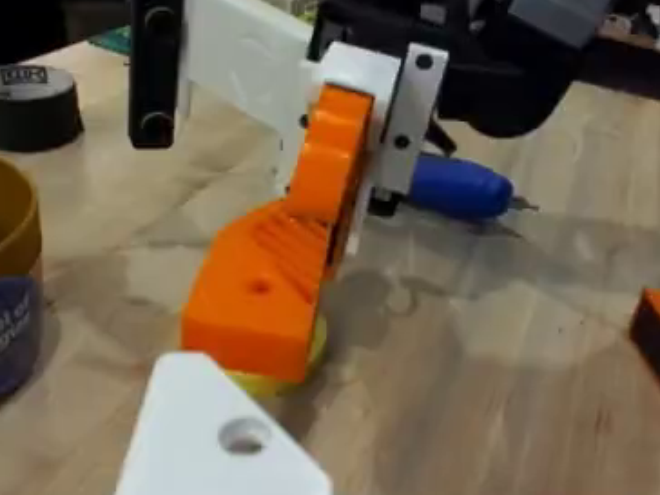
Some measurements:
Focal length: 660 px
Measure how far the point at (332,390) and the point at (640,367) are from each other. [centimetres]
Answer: 20.9 centimetres.
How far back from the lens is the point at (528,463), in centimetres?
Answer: 35.5 centimetres.
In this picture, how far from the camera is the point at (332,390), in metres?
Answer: 0.382 metres.
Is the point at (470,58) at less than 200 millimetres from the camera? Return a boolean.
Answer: False
